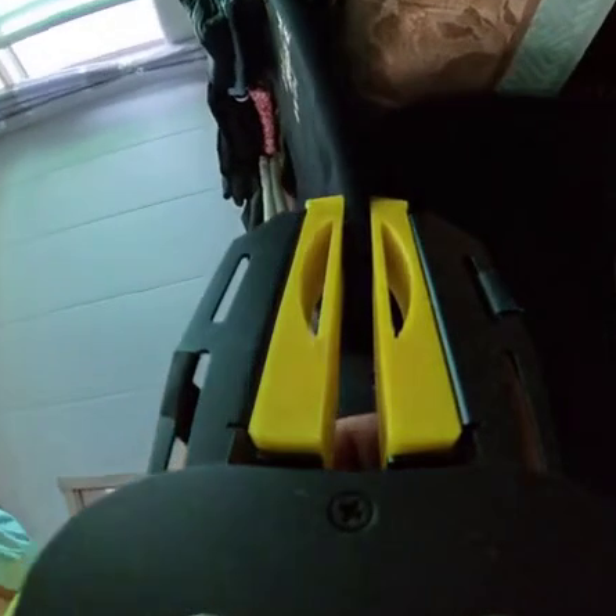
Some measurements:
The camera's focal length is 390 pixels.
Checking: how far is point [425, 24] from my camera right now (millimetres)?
287 mm
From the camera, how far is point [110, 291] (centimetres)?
295.6 cm
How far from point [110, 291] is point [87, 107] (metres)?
2.097 m
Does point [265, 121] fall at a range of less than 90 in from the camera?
yes
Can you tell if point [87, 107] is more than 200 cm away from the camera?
yes
